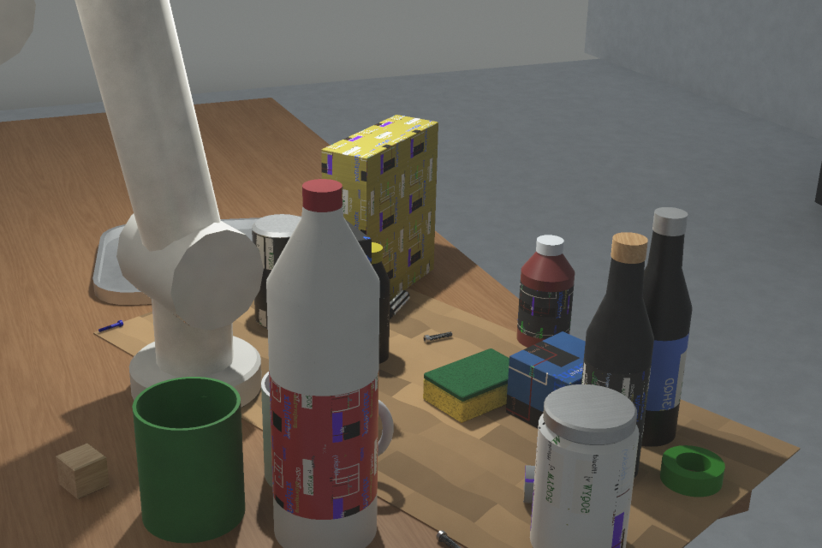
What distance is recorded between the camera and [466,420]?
3.768 ft

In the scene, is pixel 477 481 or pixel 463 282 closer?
pixel 477 481

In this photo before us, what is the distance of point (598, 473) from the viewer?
89.4cm

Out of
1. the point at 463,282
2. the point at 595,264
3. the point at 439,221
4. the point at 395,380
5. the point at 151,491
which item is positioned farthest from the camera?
the point at 439,221

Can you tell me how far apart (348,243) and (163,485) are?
0.861 ft

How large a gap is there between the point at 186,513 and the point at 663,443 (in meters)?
0.46

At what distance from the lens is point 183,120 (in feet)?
3.42

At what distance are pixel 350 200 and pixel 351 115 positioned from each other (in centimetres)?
413.5

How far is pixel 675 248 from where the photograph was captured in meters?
1.05

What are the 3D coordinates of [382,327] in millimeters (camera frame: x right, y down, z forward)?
(-31, 58, 1243)

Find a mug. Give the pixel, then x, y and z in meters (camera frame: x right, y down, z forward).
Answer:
[189,460], at (-0.180, 0.151, 0.933)

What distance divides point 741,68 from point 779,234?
1.72 metres

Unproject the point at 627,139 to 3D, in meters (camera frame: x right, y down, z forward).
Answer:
(0.963, -0.597, 5.119)

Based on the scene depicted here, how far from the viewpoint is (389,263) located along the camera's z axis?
1.38m

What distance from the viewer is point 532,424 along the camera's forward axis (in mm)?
1145

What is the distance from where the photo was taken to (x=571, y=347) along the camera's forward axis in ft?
3.81

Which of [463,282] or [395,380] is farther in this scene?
[463,282]

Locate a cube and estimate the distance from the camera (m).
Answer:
(82, 471), 1.011 m

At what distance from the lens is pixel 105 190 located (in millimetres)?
1754
